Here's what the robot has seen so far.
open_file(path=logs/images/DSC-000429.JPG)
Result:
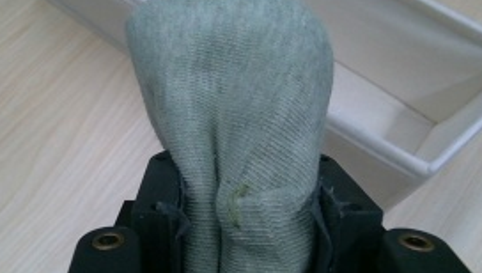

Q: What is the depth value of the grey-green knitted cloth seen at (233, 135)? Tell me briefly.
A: Depth: 0.087 m.
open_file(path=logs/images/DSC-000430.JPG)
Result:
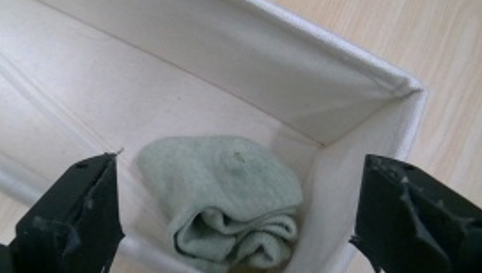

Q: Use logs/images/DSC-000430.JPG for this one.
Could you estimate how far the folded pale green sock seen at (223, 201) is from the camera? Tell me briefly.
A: Roughly 0.195 m from the viewpoint.
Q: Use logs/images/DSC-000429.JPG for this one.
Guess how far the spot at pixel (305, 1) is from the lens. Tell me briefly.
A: Estimated at 0.315 m.
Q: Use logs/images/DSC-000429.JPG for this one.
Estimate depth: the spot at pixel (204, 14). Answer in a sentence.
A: It's 0.089 m away.
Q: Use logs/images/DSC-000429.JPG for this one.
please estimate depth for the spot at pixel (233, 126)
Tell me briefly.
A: Close to 0.088 m.
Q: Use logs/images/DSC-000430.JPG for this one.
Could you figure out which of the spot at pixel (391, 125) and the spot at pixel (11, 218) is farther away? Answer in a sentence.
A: The spot at pixel (11, 218) is farther.
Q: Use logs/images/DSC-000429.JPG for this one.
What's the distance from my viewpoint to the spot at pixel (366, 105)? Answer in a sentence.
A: The camera is 0.326 m from the spot at pixel (366, 105).
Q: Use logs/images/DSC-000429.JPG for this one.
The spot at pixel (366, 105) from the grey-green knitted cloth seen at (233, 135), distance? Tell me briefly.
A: roughly 0.261 m
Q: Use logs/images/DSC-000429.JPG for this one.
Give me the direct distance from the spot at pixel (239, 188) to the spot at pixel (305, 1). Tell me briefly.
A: Close to 0.264 m.
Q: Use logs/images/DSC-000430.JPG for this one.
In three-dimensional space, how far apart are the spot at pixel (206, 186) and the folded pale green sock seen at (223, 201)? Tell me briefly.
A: 0.012 m
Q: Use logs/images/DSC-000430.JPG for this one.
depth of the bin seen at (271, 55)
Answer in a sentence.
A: It's 0.173 m away.
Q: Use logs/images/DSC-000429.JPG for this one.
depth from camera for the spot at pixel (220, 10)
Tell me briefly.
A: Around 0.090 m.
